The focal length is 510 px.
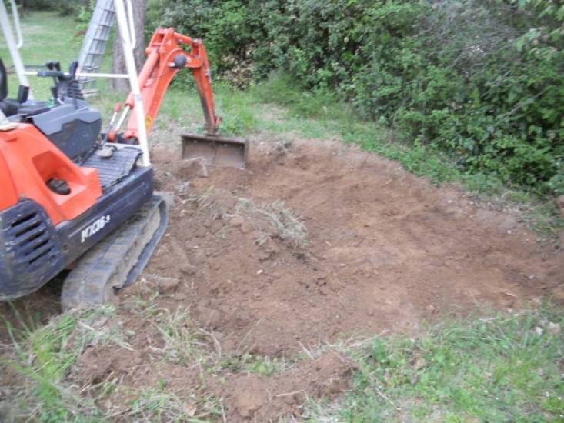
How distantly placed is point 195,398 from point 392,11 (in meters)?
5.50

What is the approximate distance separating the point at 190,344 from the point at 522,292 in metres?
2.64

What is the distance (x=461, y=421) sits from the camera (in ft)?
9.07

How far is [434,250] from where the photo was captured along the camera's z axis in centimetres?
458

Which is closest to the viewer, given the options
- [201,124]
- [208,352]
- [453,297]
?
[208,352]

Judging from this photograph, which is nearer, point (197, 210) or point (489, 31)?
point (197, 210)

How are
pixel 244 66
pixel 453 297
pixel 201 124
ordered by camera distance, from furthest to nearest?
pixel 244 66, pixel 201 124, pixel 453 297

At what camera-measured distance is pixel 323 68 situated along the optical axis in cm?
829

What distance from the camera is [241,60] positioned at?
952 cm

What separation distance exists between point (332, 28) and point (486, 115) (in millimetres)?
3054

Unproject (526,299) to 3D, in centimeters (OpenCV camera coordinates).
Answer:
(190, 68, 396)

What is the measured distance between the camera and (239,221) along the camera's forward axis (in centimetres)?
448

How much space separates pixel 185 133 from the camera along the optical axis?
6.31 m

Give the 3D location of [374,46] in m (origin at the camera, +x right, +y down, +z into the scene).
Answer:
(1.28, -2.28, 7.04)

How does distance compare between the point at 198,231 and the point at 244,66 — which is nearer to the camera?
the point at 198,231

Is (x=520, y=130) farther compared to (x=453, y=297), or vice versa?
(x=520, y=130)

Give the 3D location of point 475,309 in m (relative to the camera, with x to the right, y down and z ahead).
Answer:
(1.43, 0.73, 3.78)

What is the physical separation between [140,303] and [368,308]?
5.32ft

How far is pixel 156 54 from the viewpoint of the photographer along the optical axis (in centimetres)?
470

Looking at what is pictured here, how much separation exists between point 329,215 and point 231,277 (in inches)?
60.2

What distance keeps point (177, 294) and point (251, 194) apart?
2.01m

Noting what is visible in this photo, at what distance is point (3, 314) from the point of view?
11.2 ft

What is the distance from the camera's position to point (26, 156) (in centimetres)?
276
